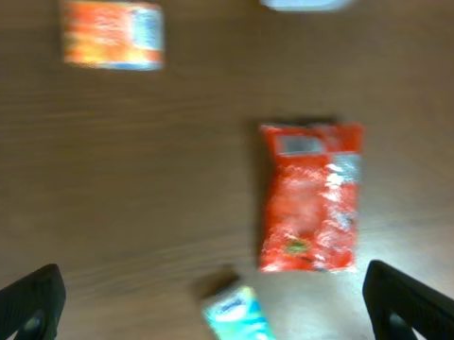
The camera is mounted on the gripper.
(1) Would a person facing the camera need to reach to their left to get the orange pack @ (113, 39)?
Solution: No.
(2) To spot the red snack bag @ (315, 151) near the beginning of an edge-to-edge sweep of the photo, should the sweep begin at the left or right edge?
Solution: Right.
